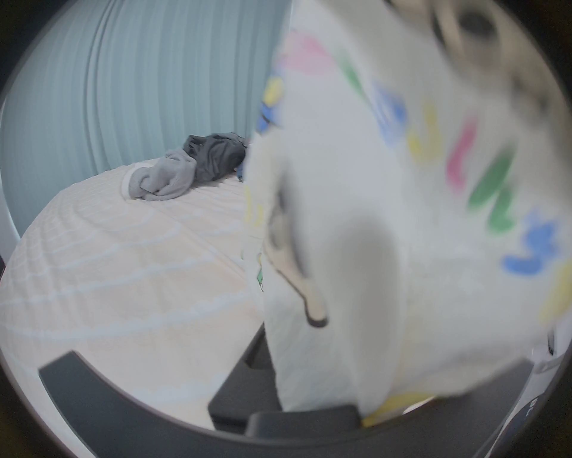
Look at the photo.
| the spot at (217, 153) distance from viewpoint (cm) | 44.6 |
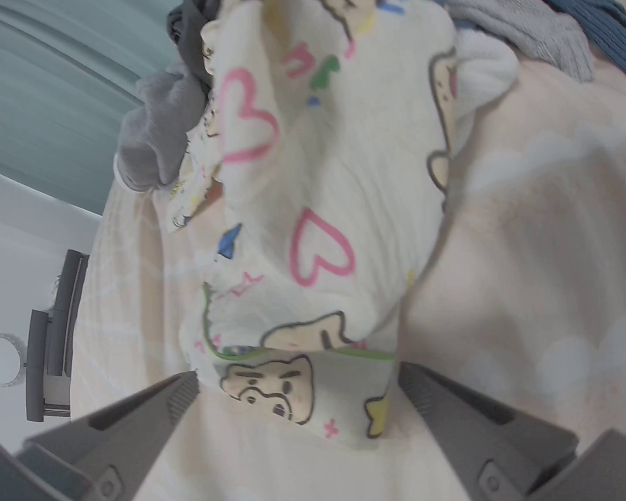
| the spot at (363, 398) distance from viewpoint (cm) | 6.9 |
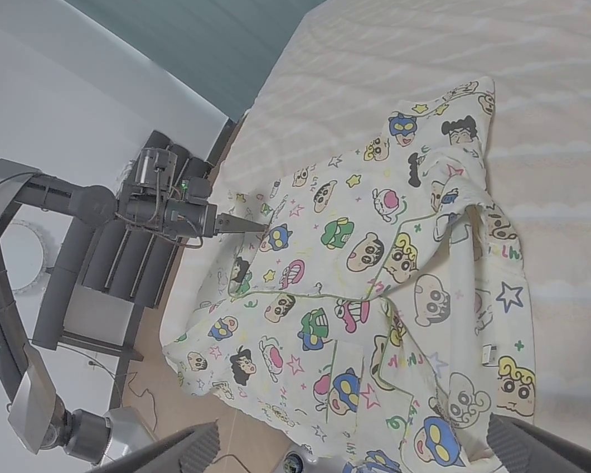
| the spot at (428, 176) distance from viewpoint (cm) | 27.2 |
